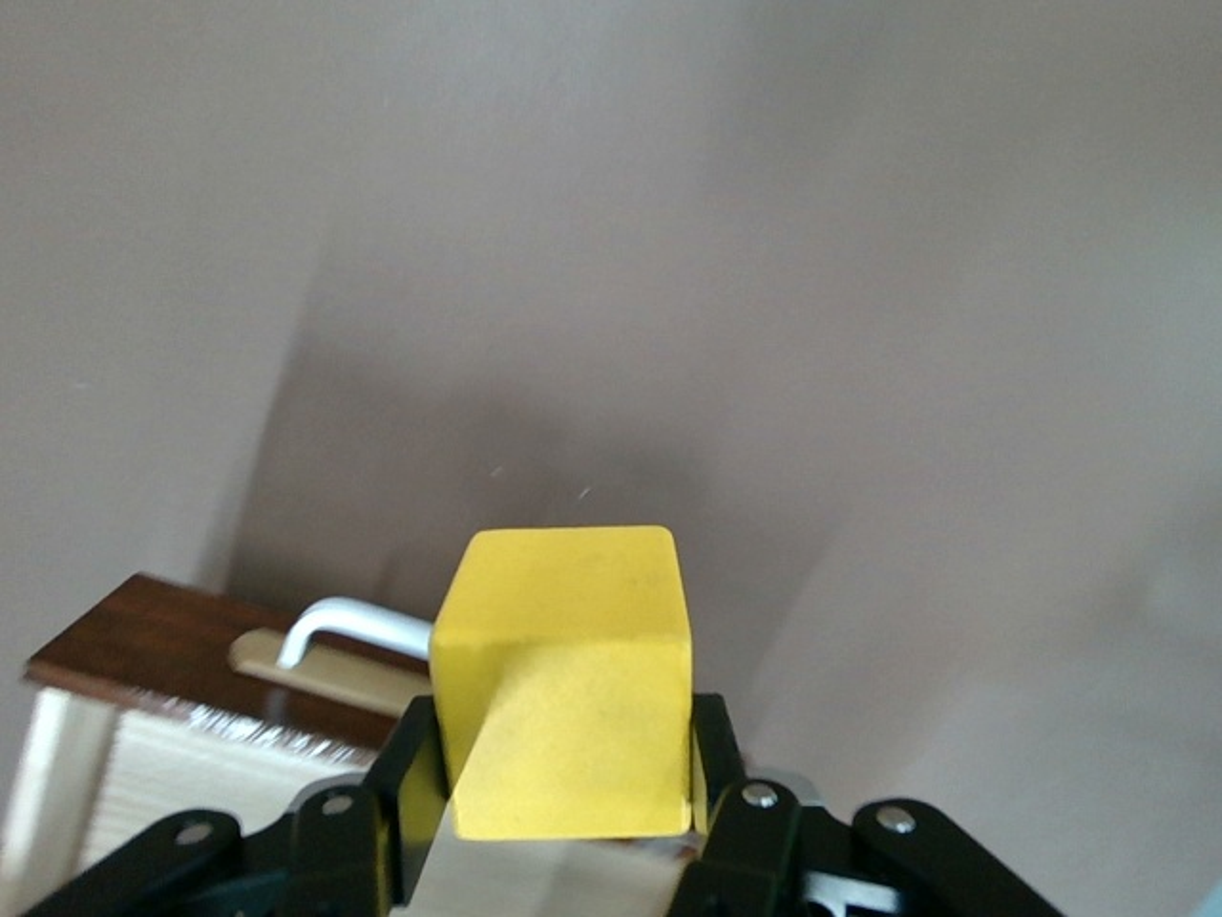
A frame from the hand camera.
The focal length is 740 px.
the yellow block broader than 9 centimeters
Reply YES or NO. NO
what depth is the yellow block at
Give it in cm. 13.7 centimeters
Guess how far the white handle is from the lens. Give it in cm. 31.4 centimeters
